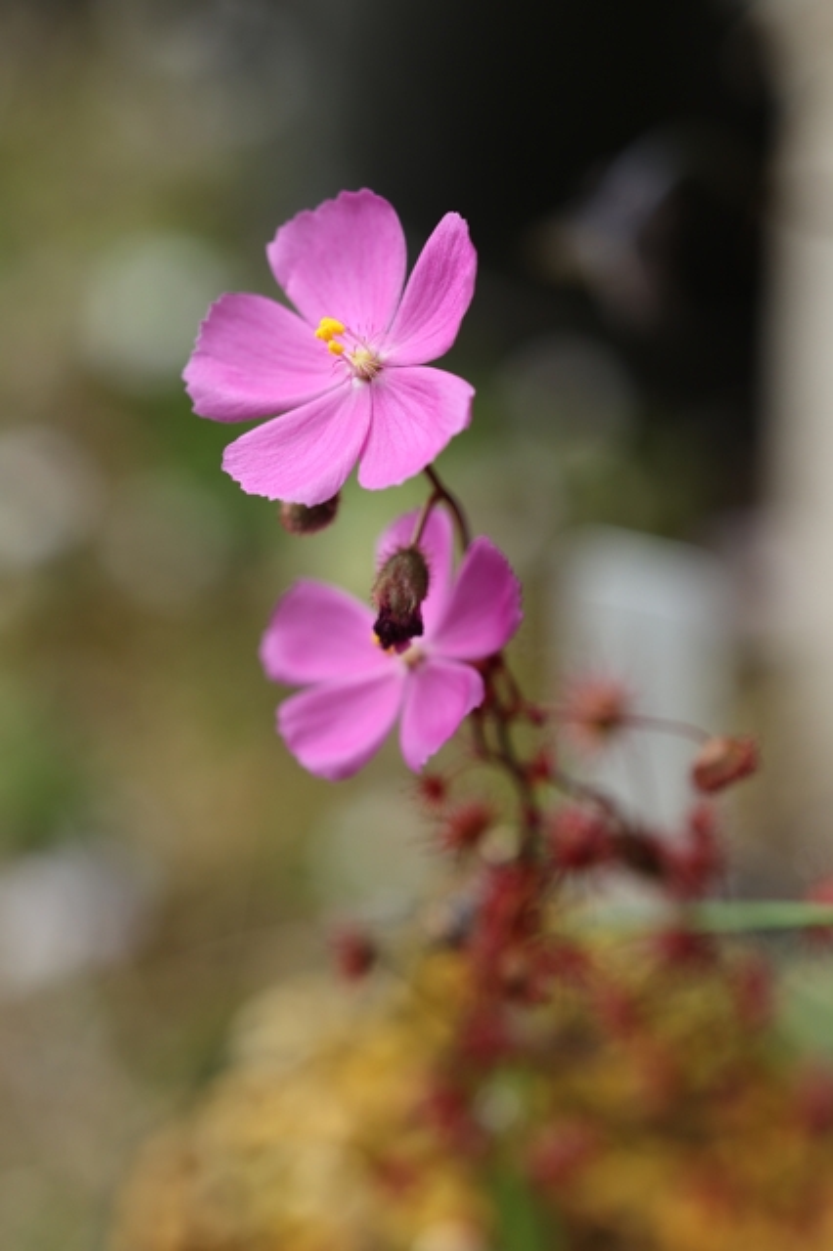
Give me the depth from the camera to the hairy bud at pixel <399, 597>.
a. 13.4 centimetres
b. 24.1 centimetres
a. 13.4 centimetres
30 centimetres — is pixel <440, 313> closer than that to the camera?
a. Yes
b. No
a. Yes
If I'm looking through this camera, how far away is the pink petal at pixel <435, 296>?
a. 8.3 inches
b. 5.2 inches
b. 5.2 inches
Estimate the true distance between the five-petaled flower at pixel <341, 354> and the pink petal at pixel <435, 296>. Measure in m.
0.013 metres
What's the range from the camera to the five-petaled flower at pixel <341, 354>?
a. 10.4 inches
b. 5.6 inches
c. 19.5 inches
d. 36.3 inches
b. 5.6 inches
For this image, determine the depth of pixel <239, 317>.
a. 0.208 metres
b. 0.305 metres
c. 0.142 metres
c. 0.142 metres
